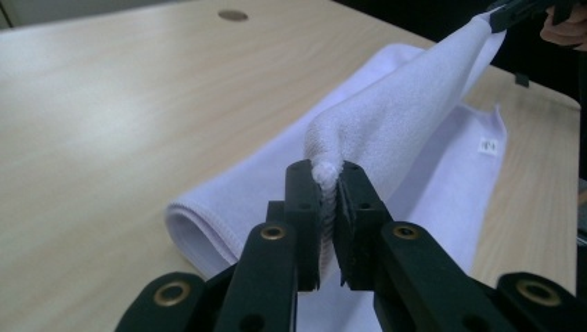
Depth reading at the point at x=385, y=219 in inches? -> It's roughly 3.0 inches from the lens.
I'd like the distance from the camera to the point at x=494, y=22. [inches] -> Roughly 12.2 inches from the viewpoint.
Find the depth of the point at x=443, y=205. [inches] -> 10.5 inches.
